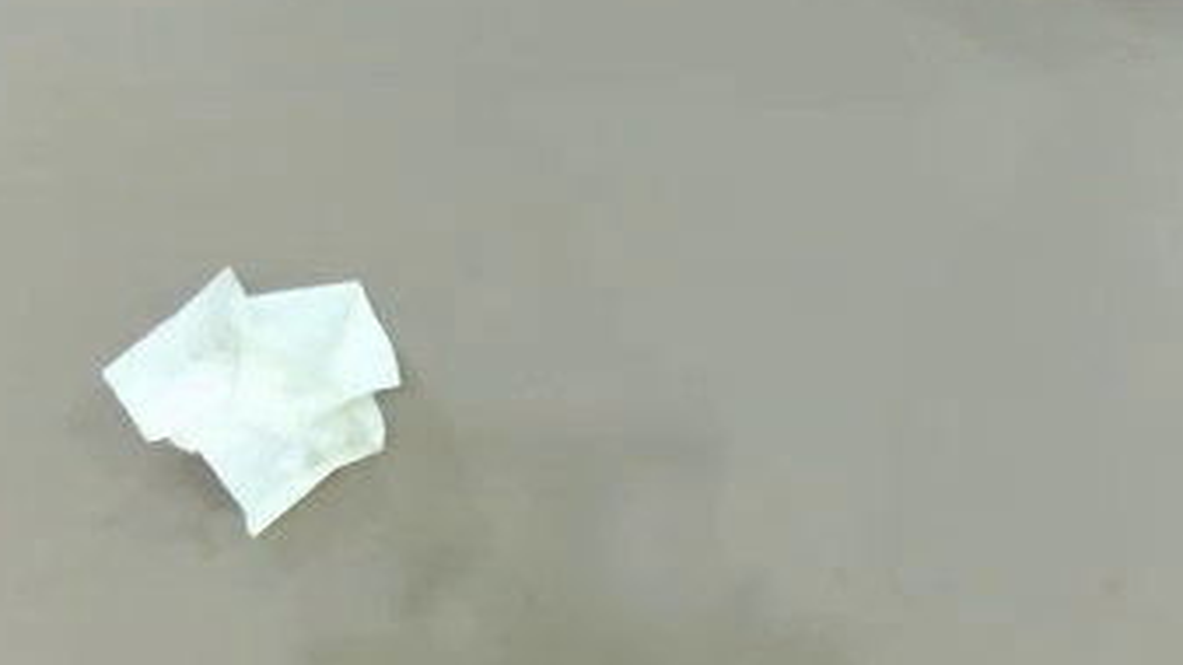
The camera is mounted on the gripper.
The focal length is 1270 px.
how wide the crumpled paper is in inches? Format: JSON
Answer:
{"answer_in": 2.8}
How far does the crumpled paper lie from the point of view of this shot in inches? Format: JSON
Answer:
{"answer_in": 14.5}
